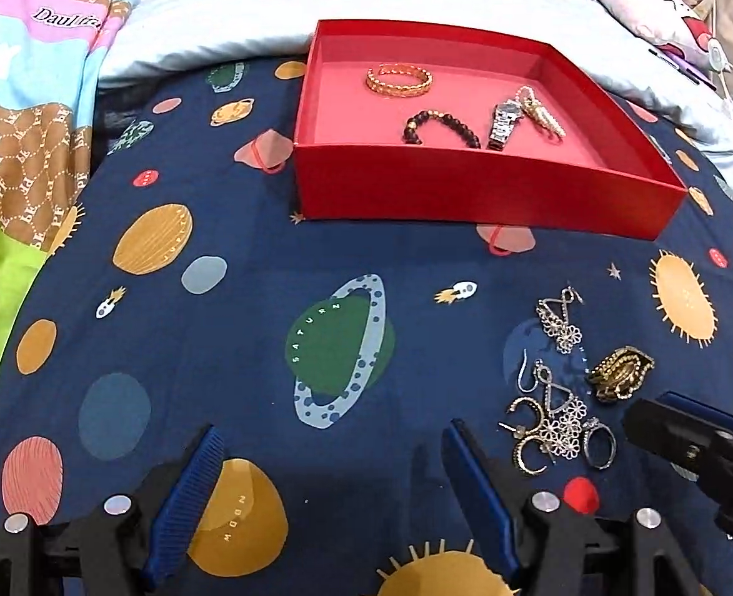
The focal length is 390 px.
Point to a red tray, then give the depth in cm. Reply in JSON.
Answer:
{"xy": [486, 187], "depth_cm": 18.5}

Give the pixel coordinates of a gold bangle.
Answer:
[398, 79]

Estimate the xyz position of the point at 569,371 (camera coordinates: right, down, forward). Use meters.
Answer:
(0.098, 0.033, 0.163)

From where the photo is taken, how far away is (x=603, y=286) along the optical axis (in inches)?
7.49

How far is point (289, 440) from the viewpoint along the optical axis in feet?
0.47

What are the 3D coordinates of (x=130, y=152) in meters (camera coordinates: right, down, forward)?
(-0.188, -0.123, 0.255)

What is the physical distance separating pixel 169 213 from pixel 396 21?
275mm

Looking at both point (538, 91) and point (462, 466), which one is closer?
point (462, 466)

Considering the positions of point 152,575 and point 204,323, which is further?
point 204,323

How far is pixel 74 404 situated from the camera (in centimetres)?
14.0

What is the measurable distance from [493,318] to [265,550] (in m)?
0.14

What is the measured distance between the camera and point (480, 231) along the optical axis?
0.20 meters

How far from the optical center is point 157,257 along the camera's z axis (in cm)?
19.0

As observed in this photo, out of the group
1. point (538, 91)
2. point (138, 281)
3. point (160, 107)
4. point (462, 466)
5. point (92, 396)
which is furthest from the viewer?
point (538, 91)

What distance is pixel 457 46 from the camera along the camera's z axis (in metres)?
0.32

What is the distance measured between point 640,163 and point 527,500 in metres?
0.26

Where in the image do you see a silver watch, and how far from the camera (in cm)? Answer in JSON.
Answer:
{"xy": [505, 124], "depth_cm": 26.4}

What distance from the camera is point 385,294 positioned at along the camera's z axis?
180 mm

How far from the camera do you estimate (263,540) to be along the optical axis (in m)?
0.12

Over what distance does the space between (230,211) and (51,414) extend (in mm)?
150

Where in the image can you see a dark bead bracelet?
[445,127]
